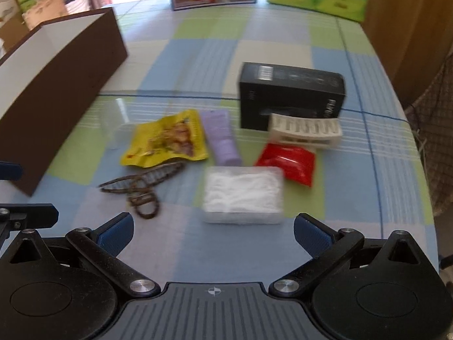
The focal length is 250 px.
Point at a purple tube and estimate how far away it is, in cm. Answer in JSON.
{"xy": [221, 139], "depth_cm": 28.8}
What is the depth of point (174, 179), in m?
0.29
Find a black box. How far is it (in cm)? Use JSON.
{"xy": [290, 96], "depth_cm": 26.4}
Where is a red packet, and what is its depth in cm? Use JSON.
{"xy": [290, 162], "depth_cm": 25.8}
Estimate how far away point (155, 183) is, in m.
0.29
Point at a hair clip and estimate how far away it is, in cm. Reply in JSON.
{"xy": [139, 188], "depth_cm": 27.3}
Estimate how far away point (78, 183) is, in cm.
29.8
